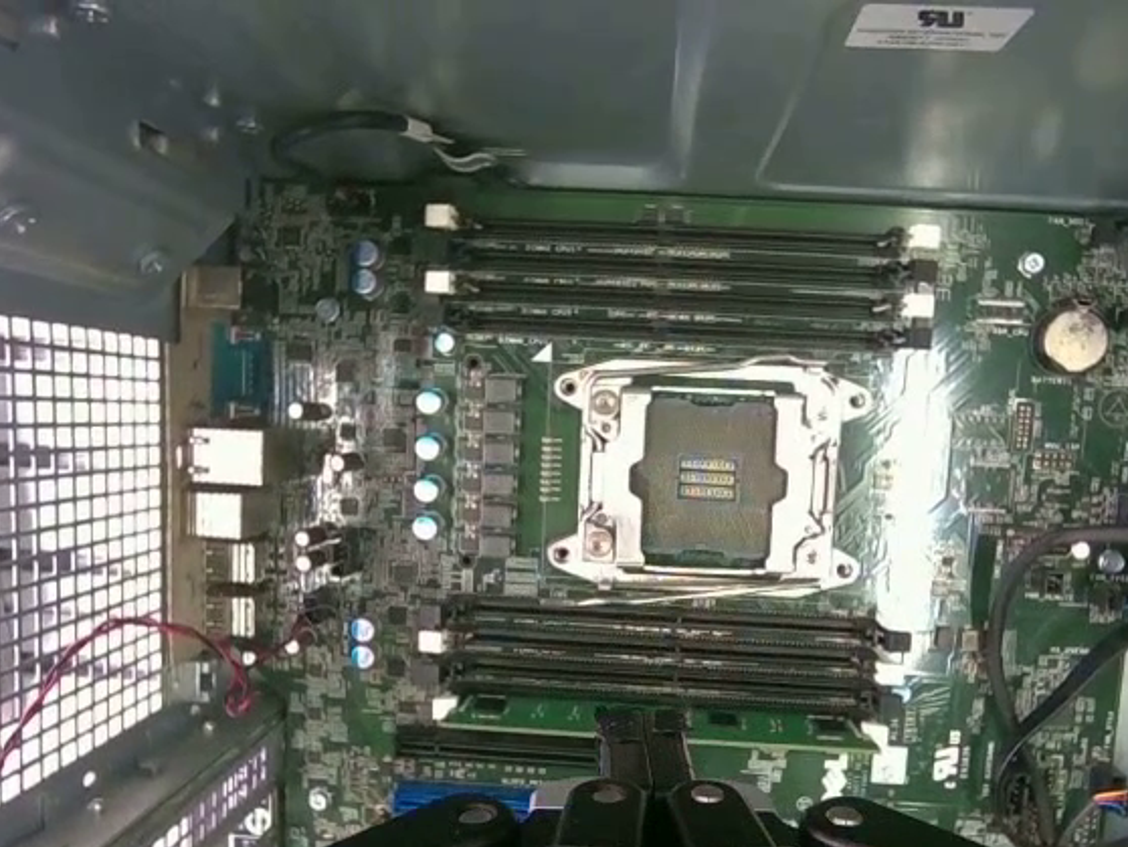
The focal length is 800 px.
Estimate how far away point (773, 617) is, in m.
0.27
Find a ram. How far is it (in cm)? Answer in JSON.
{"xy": [571, 714], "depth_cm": 27.2}
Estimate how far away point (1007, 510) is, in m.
0.26
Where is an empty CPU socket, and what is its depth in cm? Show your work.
Pixel: (700, 482)
Endpoints: (708, 582), (710, 369)
Size in the image = √((710 − 708)² + (582 − 369)²) = 213 px
Actual size ≈ 7.0 cm
Depth = focal length × actual size / size in the image = 800 × 7.0 / 213 = 26.3 cm
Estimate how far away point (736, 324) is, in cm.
25.8
